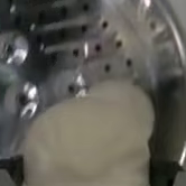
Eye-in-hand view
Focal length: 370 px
Q: Estimate depth: the point at (106,84). Tell me briefly.
A: 14.2 inches or so.
Q: camera to the held baozi seen at (89,142) distance pls
Tell me briefly.
A: Around 9.4 inches.
Q: Range to the point at (89,46)? Tell me briefly.
A: The depth is 15.0 inches.
Q: Need to know the nearer one: the point at (26,37) or the point at (58,155). Tell me briefly.
A: The point at (58,155) sits closer.
Q: What's the depth to the point at (160,144)? Tell me briefly.
A: 13.1 inches.
